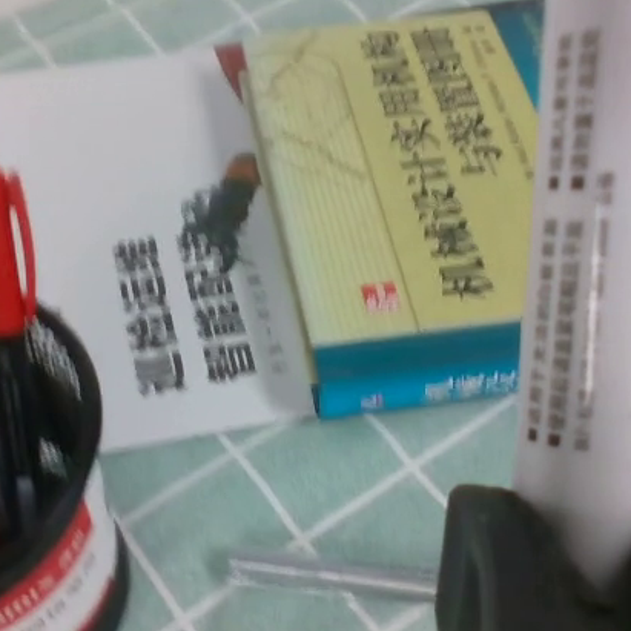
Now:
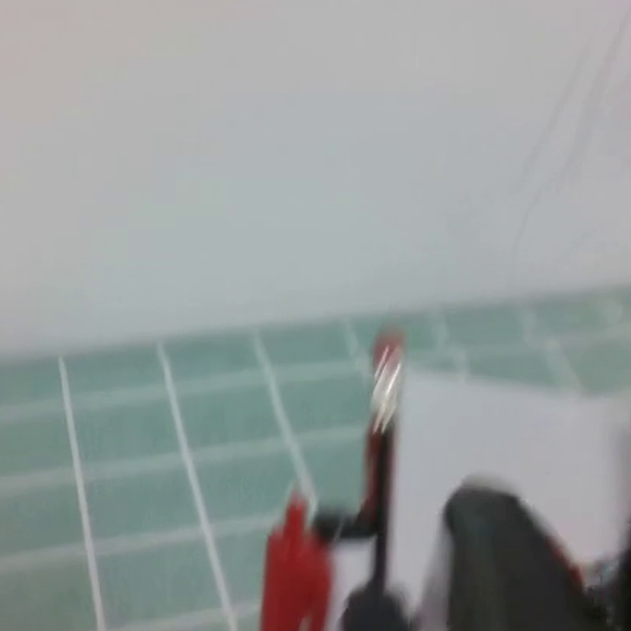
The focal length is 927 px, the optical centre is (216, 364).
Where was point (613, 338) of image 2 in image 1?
out of view
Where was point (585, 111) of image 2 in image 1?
out of view
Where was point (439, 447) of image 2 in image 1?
[74, 118]
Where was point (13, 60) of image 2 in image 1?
out of view
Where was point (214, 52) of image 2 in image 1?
out of view
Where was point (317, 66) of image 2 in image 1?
out of view
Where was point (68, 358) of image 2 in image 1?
out of view
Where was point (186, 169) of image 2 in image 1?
out of view
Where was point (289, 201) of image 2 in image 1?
out of view
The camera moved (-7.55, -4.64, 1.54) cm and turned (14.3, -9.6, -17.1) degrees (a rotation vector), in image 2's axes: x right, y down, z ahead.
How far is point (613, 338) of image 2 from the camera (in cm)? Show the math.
In image 1: out of view, so can't triangulate
Depth: about 49.6 cm
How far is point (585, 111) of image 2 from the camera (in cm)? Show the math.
In image 1: out of view, so can't triangulate
Depth: about 42.9 cm
